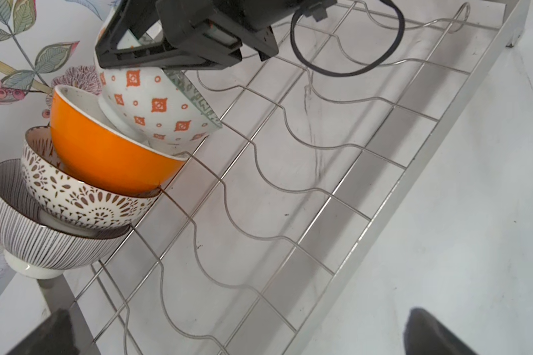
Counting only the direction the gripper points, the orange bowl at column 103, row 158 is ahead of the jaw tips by 5.8 inches.
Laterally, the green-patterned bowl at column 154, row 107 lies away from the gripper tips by 2.2 inches to the left.
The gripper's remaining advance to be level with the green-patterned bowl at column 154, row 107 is 5.9 inches.
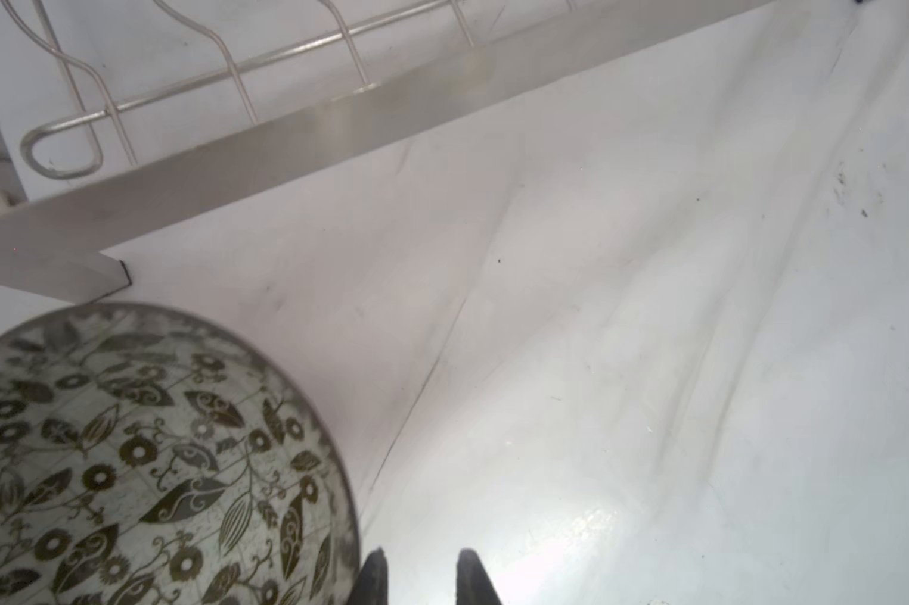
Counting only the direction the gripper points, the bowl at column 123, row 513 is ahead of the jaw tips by 1.5 inches.
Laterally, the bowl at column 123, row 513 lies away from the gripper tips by 4.0 inches to the left.
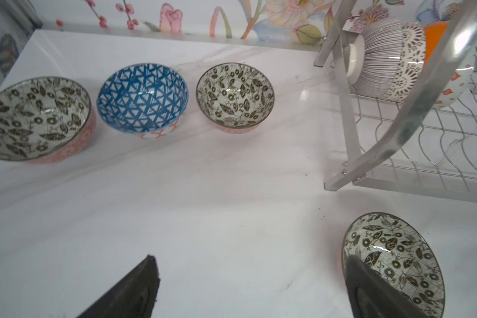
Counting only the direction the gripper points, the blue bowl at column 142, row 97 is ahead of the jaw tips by 10.1 inches.
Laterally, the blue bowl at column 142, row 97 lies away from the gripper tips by 6.8 inches to the left.
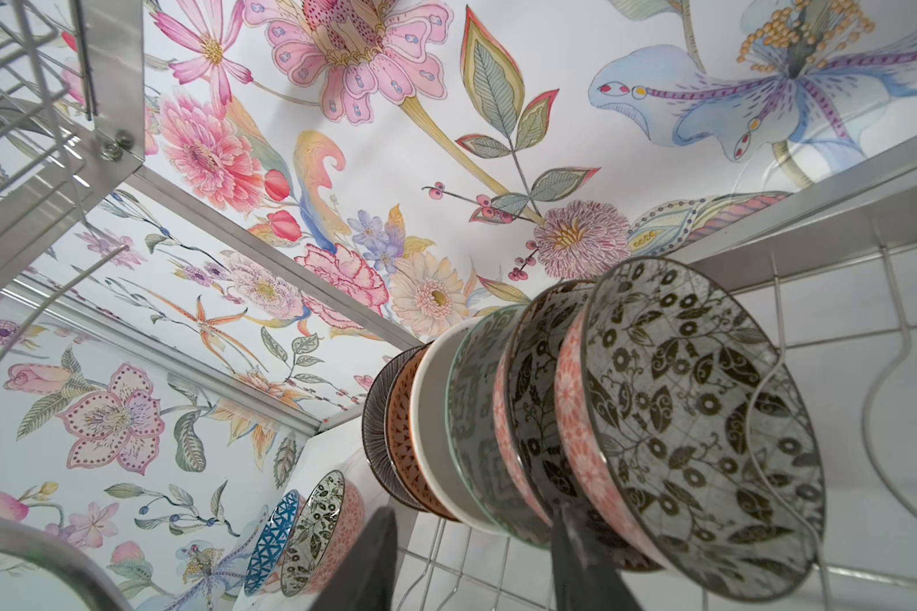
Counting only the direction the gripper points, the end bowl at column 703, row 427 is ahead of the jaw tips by 2.9 inches.
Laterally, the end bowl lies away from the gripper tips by 4.4 inches to the right.
